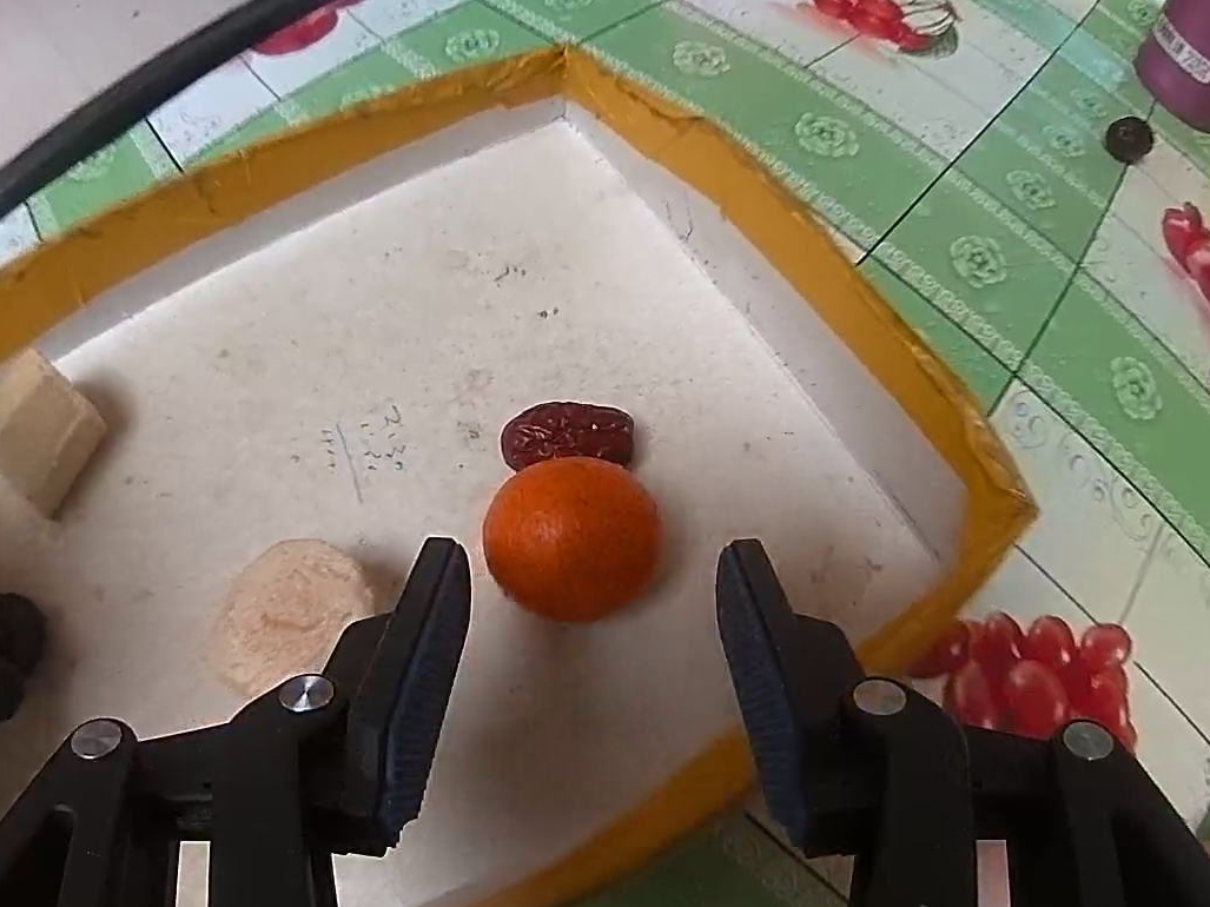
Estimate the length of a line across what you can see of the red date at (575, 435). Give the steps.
Physical span ≈ 3.1 cm
Edges: (499, 438), (635, 433)
Span in the image = √((635 - 499)² + (438 - 433)²) = 136 px
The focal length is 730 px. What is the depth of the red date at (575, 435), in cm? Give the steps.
Distance = focal length × physical span / span in the image = 730 × 3.1 / 136 = 16.6 cm
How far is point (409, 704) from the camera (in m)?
0.08
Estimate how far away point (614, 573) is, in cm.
13.4
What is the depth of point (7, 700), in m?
0.11
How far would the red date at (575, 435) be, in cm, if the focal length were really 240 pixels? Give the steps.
Distance = focal length × physical span / span in the image = 240 × 3.1 / 136 = 5.5 cm
